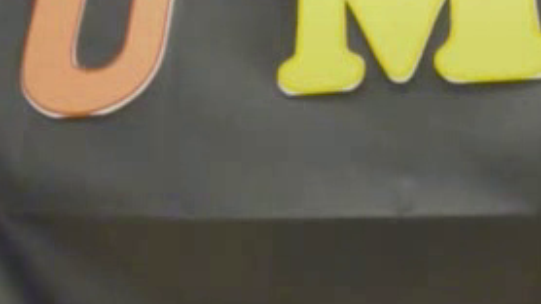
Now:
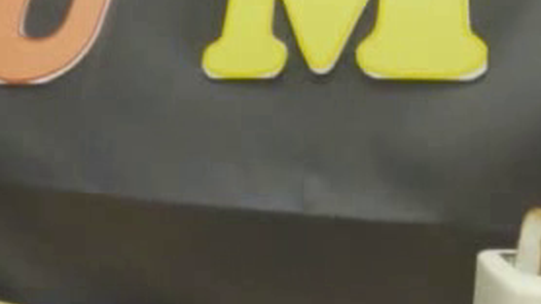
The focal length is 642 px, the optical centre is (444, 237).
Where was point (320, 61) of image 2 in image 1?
[399, 70]
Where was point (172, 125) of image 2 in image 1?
[251, 144]
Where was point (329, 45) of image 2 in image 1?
[406, 55]
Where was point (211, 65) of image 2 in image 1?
[287, 82]
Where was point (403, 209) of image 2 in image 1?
[498, 203]
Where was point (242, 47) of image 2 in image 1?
[317, 63]
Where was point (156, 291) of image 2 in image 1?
out of view
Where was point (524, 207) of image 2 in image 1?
out of view
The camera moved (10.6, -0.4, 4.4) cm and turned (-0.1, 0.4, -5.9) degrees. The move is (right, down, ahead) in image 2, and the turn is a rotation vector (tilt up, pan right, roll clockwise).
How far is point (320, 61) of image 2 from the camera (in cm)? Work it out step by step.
Match in image 1: (399, 70)
Lens distortion: too large to triangulate
Estimated depth ≈ 70.5 cm
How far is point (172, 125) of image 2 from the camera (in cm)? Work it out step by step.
Match in image 1: (251, 144)
Lens distortion: too large to triangulate
Estimated depth ≈ 73.5 cm
